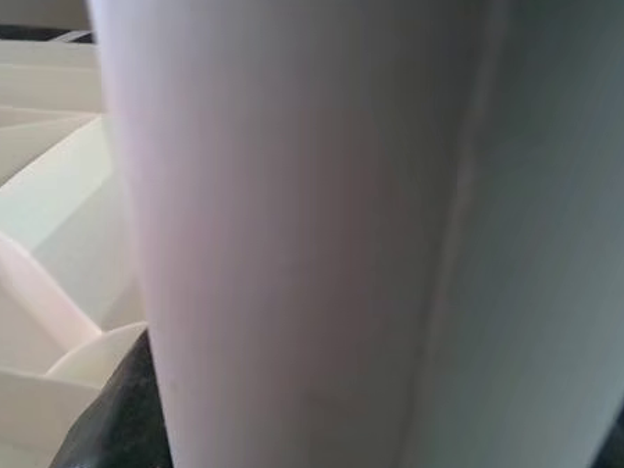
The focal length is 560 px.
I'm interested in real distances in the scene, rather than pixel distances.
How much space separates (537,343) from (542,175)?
1.7 centimetres

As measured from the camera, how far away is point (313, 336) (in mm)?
53

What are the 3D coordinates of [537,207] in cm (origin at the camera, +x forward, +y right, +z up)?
(4.8, 1.9, 0.2)

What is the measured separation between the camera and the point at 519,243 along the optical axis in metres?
0.049

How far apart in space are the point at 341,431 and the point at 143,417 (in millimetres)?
22

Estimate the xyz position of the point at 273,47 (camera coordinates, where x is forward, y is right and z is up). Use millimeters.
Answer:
(45, -3, 15)

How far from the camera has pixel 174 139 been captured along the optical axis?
0.175 ft

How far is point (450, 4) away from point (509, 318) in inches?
1.09

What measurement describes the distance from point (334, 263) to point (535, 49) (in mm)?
23

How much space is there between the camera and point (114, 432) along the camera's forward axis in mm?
59

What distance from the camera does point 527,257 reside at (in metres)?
0.050

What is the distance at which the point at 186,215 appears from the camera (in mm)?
55

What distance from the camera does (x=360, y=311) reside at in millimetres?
51

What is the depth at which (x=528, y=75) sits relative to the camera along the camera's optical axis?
0.142 ft

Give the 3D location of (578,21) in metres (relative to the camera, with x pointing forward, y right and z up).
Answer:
(0.042, 0.019, 0.015)

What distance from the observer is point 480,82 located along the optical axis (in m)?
0.043
